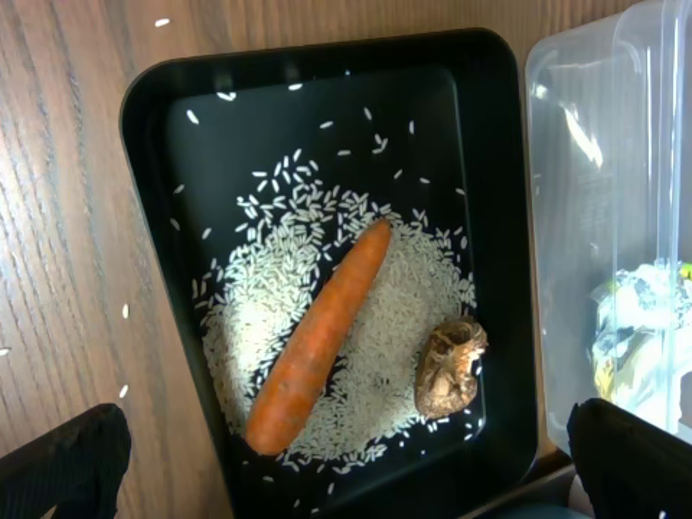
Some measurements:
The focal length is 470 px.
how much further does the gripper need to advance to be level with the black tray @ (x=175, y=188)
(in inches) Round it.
Around 5in to go.
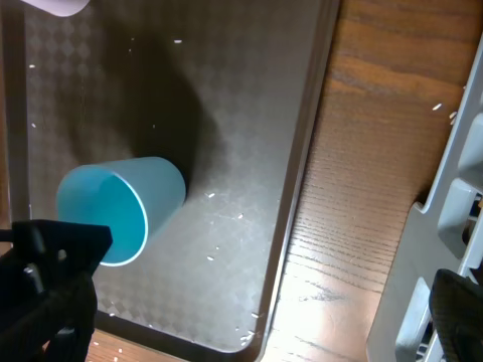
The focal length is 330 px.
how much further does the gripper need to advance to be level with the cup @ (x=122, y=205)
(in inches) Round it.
Around 7in to go.
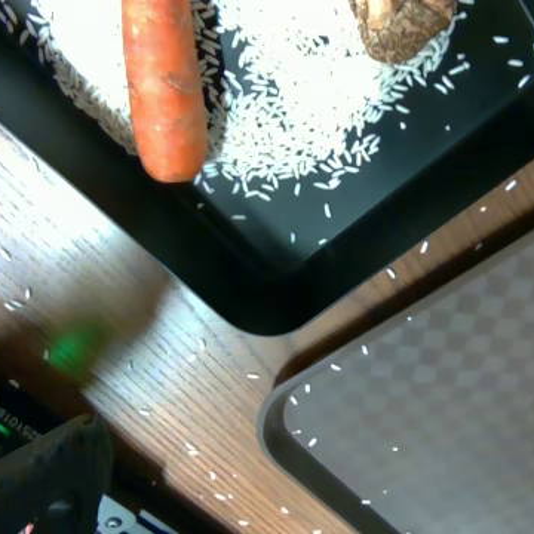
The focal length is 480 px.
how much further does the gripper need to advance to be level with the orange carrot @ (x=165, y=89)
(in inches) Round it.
Around 5in to go.
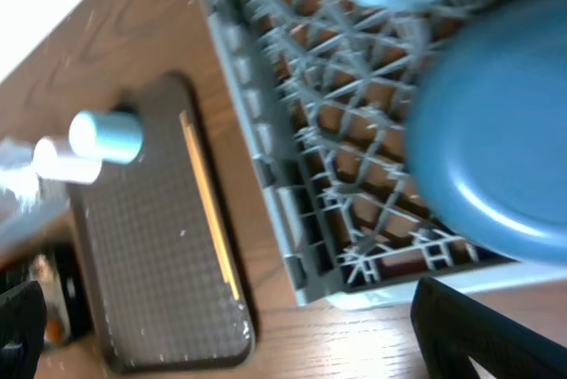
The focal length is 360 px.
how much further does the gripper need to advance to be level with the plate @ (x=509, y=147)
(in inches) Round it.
Around 6in to go.
